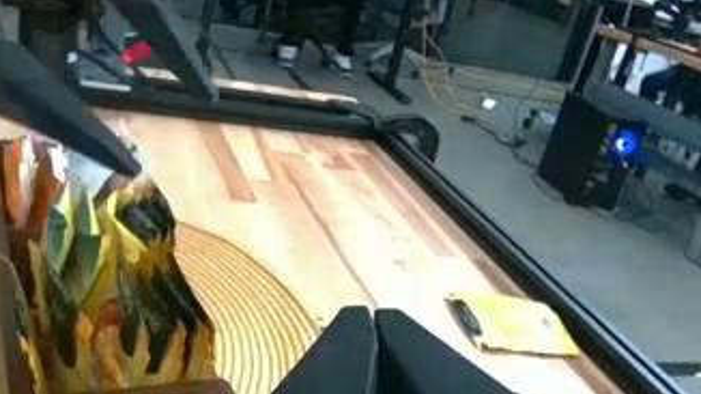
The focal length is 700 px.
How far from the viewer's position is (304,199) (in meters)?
0.606

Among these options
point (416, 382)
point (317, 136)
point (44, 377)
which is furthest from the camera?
point (317, 136)

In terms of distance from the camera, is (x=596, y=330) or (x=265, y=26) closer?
(x=596, y=330)

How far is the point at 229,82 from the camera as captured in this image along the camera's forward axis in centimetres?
85.7

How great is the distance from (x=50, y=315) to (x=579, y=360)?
345 millimetres

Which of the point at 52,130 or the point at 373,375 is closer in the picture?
the point at 373,375

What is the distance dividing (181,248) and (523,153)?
393.2 centimetres

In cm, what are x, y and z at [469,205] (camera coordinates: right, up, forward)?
(10.9, -0.8, 65.4)

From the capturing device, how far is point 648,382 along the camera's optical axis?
426mm

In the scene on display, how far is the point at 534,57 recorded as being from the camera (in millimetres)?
5219

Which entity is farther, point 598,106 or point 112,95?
point 598,106

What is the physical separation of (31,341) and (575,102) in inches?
142.93

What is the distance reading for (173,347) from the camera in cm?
24.4

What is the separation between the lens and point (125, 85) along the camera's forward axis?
0.726 m

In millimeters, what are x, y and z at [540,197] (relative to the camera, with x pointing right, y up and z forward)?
(955, -2, 3579)

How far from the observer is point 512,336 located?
464 mm

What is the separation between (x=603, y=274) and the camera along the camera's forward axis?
2.846m

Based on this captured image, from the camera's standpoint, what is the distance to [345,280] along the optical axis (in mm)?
488

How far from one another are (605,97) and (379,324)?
3.780 m

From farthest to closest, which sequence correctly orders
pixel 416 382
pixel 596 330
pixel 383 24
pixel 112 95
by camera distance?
pixel 383 24 → pixel 112 95 → pixel 596 330 → pixel 416 382

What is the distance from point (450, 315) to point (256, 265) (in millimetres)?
137

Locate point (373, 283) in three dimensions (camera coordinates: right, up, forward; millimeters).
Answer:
(15, -61, 495)

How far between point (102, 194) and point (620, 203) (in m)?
3.634
